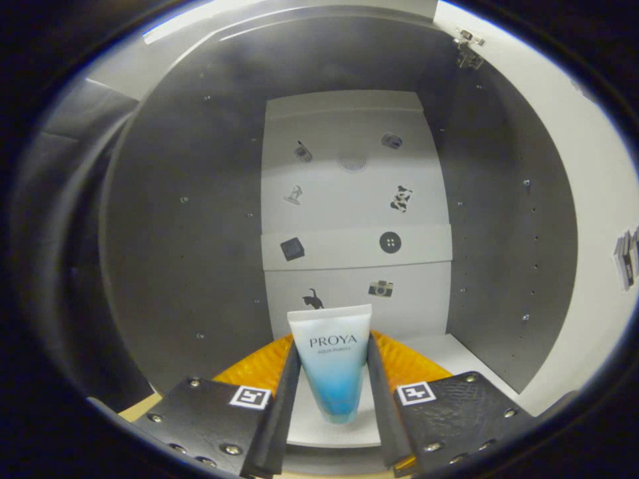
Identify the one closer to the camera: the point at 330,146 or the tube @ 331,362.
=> The tube @ 331,362 is nearer the lens.
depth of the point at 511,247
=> I'd say 19.9cm.
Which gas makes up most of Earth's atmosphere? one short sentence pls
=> Nitrogen makes up most of it.
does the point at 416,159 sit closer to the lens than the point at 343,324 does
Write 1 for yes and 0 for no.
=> 0
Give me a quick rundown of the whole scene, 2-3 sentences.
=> A gripper with dark fingers is holding a white-to-blue PROYA tube upright between its jaws. Behind it is a pale panel with small pictures on it, flanked by dark grey panels. The view is a wide fisheye with black corners.
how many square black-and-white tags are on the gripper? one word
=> Two
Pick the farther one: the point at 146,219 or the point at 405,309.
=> The more distant is the point at 405,309.
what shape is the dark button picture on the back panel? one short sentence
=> It's round.
